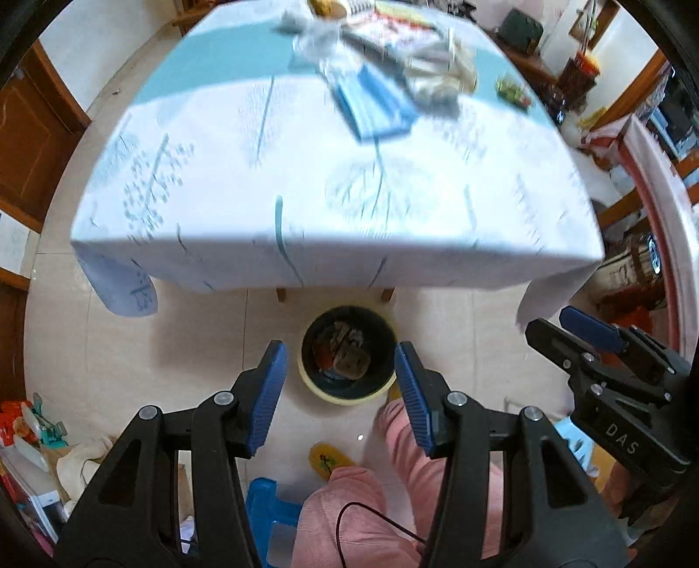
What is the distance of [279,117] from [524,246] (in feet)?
0.903

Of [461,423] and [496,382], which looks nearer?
[461,423]

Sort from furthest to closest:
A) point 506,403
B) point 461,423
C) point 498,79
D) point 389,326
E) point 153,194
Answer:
point 506,403
point 389,326
point 498,79
point 153,194
point 461,423

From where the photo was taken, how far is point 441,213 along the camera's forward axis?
21.7 cm

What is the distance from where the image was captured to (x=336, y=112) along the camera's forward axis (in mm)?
237

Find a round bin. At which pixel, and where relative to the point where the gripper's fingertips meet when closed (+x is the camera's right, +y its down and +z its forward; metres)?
[349, 395], offset (0.015, 0.259, 0.469)

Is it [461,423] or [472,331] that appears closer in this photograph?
[461,423]

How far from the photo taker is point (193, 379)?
757mm

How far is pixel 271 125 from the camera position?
228 mm

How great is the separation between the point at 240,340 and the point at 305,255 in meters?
0.703

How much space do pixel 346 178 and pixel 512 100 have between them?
321mm

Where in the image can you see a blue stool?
(266, 511)

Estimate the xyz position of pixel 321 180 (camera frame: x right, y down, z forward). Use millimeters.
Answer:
(-19, -79, 215)

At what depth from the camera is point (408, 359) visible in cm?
10.4

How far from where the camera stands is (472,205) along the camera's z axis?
22.3 centimetres

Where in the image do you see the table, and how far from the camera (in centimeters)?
[218,174], 21.0 centimeters

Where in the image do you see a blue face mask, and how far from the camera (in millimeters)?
[375, 104], 222 millimeters

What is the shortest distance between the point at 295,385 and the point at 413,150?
30.07 inches

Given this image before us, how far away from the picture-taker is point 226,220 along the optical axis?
0.656ft

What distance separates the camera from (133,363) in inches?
28.92

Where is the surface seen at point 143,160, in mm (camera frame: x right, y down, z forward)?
(-218, -124, 210)
